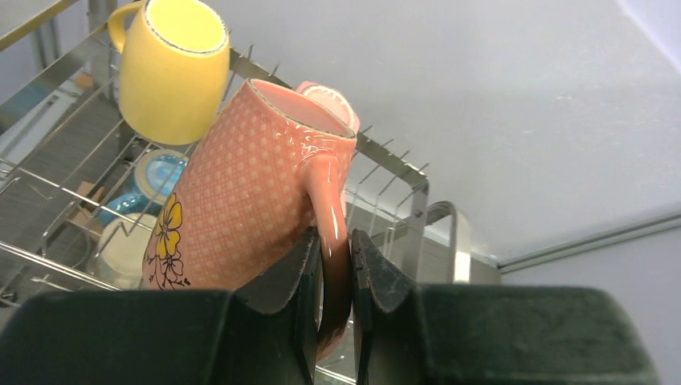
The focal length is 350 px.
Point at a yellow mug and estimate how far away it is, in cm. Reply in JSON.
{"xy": [173, 68], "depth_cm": 24.9}
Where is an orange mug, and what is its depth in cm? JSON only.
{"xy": [250, 192], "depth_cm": 13.8}
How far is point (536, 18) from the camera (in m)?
0.466
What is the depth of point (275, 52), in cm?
56.2
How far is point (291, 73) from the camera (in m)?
0.593
